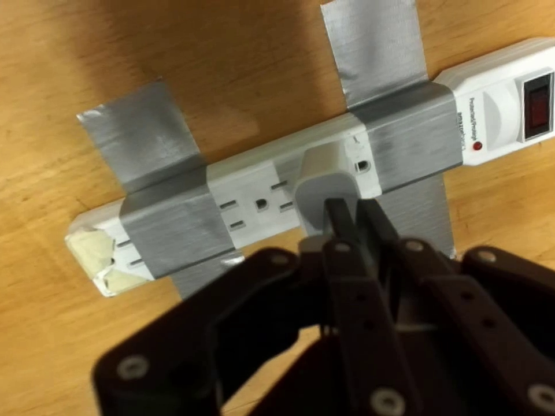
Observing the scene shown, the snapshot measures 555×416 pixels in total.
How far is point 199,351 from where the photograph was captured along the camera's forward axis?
87 mm

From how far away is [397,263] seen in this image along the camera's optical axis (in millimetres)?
124

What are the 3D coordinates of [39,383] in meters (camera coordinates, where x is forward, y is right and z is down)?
(0.291, -0.161, 0.119)

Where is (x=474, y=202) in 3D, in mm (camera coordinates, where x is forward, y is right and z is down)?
(279, 131, -4)

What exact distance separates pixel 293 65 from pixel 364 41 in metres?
0.039

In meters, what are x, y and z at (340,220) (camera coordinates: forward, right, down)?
(0.149, 0.022, 0.004)

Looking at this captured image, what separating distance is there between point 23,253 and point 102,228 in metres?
0.066

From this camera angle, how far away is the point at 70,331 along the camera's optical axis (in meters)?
0.275

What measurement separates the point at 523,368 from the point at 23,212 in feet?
0.802

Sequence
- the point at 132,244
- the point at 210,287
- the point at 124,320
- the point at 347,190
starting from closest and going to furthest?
the point at 210,287 < the point at 347,190 < the point at 132,244 < the point at 124,320

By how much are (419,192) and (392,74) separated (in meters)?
0.078

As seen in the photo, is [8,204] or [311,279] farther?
[8,204]

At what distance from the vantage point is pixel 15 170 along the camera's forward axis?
224 mm

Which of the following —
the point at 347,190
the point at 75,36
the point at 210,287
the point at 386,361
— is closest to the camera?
the point at 386,361

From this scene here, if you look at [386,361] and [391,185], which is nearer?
[386,361]

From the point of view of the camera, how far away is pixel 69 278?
0.257 meters

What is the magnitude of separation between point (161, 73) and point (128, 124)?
0.105ft

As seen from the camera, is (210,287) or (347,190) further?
(347,190)

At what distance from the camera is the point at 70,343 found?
0.279 m

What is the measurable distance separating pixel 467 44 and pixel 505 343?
0.200 m

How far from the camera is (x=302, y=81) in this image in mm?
225

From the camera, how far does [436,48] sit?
0.749ft

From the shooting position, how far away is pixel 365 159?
221mm
